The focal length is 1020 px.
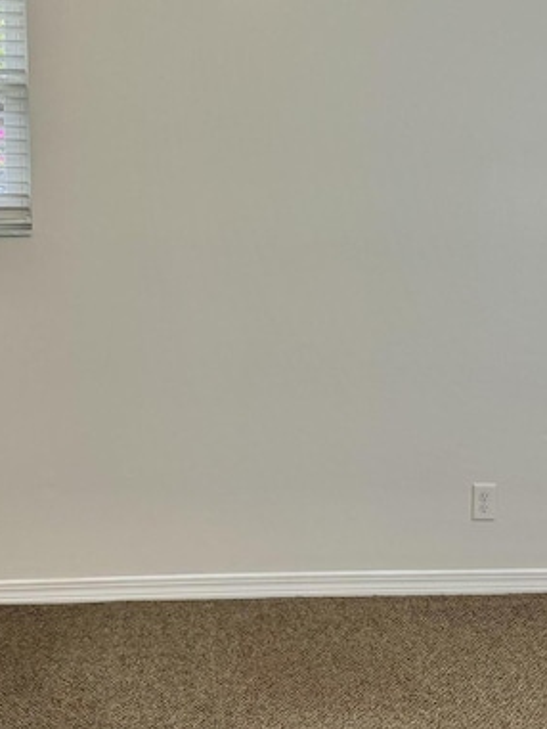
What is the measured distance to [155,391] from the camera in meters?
3.38

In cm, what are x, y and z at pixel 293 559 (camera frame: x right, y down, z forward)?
(6, 63, 355)

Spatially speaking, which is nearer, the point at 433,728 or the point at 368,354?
the point at 433,728

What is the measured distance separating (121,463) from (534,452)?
4.51 ft

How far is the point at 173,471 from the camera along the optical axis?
136 inches

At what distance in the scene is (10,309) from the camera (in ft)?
10.7

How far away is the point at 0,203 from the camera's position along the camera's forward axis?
3168mm

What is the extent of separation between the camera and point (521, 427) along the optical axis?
11.5ft

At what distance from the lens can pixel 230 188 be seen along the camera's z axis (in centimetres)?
324

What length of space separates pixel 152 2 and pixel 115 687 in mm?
2013

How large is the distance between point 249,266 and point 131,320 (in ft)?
1.39

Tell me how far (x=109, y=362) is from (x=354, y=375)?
80cm

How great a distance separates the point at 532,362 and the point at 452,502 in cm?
54

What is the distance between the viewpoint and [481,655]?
320cm

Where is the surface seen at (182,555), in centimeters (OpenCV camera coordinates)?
(-30, 62, 351)

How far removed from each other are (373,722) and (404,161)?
163cm

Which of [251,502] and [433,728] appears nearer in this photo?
[433,728]

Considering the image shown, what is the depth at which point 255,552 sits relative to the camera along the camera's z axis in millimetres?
3532

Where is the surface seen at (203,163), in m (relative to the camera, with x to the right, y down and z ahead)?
(-0.23, -0.65, 3.22)

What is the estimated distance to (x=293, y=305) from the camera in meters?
3.35

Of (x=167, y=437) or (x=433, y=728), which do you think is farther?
(x=167, y=437)
